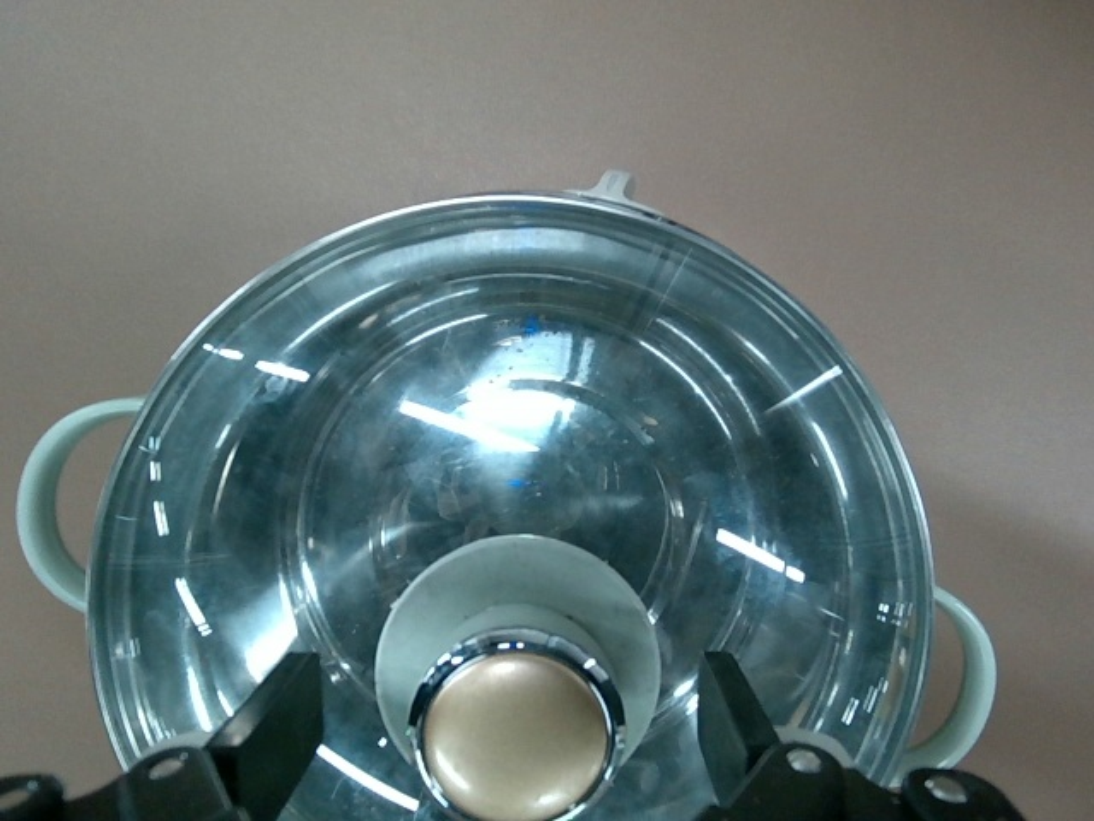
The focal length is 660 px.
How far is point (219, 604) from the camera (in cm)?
19.1
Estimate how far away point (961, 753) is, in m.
0.20
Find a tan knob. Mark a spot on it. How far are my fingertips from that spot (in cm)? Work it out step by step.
Where the fingertips would meet: pixel (510, 668), depth ≈ 16.4 cm
Tan knob: pixel (518, 738), depth ≈ 13.2 cm
Forward = object depth − fingertip depth = 13.2 − 16.4 = -3.2 cm
Right of the fingertips ≈ 0.4 cm
Down from the fingertips ≈ 0.2 cm
Distance = √(forward² + right² + down²) = √((-3.2)² + 0.4² + 0.2²) = 3.2 cm
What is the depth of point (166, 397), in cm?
17.5
